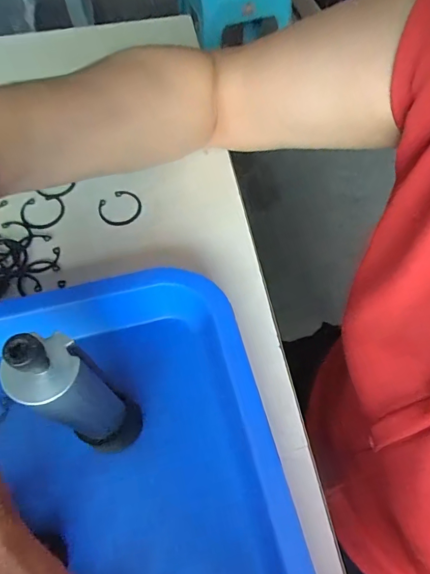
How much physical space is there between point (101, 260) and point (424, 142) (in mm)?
240

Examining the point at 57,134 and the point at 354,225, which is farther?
the point at 354,225

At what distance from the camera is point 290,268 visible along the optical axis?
3.478ft

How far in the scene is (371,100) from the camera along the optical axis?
0.816 ft

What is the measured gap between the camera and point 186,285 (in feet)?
0.938

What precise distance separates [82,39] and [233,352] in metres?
0.399

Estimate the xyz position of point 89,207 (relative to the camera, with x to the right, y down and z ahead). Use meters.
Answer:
(-0.106, -0.066, 0.358)

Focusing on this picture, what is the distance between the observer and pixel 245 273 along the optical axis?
12.84 inches

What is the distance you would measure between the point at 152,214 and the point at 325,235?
0.766 metres

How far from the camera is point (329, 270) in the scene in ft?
3.496

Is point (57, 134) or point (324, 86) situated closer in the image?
point (57, 134)

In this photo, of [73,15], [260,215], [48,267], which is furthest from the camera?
[73,15]

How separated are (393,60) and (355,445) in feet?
0.861

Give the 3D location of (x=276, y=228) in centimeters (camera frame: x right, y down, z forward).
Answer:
(15.3, -14.0, 102.0)

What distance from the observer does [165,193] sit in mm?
374

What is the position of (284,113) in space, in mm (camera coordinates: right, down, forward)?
(46, -113, 282)

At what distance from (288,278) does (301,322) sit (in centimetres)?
11.9

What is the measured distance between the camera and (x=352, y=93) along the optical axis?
0.825 ft

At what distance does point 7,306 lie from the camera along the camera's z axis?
0.904ft

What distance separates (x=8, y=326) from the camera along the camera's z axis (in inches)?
10.74

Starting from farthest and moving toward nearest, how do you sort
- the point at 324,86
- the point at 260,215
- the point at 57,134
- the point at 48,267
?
the point at 260,215
the point at 48,267
the point at 324,86
the point at 57,134

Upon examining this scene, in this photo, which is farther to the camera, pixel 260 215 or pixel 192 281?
pixel 260 215

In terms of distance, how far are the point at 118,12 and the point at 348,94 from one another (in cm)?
266.8
